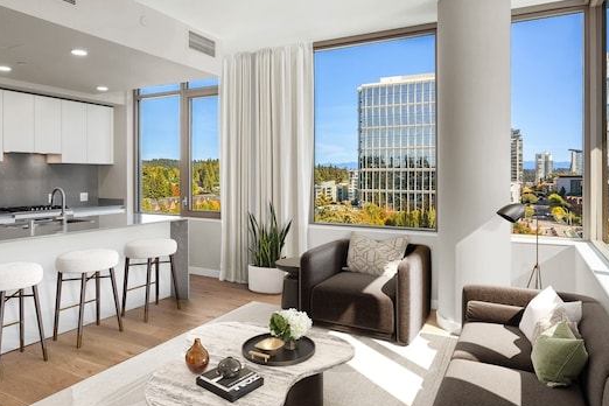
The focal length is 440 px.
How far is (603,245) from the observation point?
11.8ft

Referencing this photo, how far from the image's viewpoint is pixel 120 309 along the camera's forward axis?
4.17 m

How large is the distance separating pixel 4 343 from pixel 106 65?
2.66 metres

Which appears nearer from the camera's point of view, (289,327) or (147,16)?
(289,327)

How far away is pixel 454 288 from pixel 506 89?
1.71m

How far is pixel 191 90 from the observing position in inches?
234

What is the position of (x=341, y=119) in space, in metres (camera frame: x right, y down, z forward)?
(0.41, -0.94, 5.04)

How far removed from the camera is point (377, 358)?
3.27 m

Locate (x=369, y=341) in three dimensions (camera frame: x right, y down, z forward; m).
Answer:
(0.52, 1.12, 3.60)

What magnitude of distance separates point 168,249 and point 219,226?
160cm

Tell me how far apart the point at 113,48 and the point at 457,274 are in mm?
3477

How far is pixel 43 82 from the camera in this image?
530cm

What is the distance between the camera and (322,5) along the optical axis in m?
3.95

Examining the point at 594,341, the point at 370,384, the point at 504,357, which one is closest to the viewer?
the point at 594,341

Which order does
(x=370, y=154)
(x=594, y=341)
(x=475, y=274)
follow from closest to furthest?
1. (x=594, y=341)
2. (x=475, y=274)
3. (x=370, y=154)

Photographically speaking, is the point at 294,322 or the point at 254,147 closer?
the point at 294,322

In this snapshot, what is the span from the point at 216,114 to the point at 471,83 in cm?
337

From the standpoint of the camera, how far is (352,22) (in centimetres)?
440

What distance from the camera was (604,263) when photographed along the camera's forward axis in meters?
3.07

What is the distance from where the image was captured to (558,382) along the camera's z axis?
198cm

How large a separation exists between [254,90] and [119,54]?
70.3 inches

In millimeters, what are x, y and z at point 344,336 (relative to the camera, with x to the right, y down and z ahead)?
(333, 1112, 3707)

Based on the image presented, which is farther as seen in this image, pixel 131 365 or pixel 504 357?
pixel 131 365
